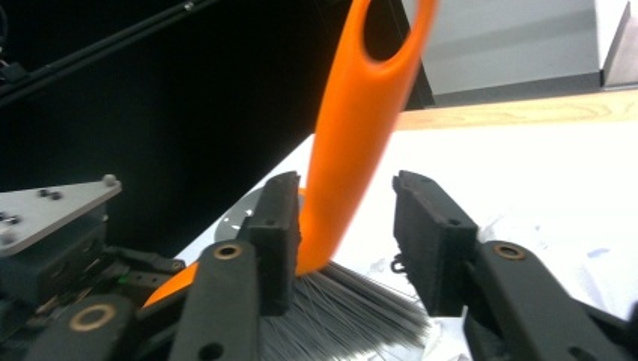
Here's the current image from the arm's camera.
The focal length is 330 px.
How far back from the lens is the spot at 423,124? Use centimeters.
About 51.9 cm.

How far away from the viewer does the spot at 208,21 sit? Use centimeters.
About 106.4 cm.

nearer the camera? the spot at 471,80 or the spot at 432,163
The spot at 432,163.

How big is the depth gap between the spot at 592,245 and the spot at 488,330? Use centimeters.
About 16.4 cm.

